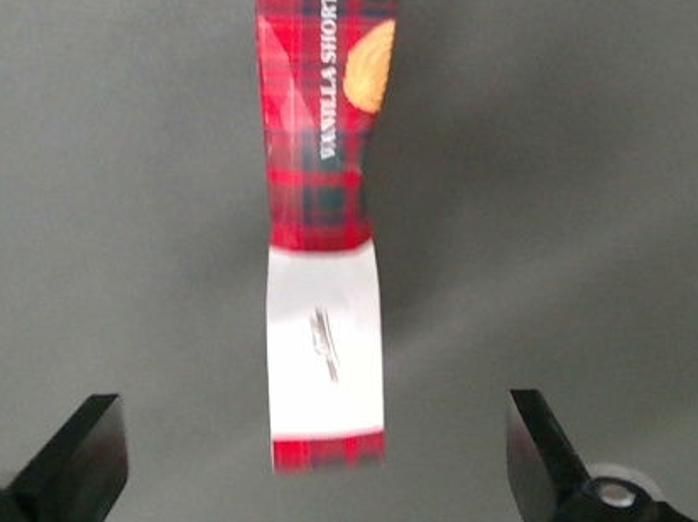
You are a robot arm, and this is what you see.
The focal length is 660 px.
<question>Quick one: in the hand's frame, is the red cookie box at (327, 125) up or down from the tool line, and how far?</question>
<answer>6.4 cm up</answer>
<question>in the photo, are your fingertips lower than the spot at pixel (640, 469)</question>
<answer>no</answer>
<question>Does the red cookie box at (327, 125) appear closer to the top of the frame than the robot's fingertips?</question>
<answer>yes</answer>
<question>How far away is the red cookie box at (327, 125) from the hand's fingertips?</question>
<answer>7.9 cm</answer>
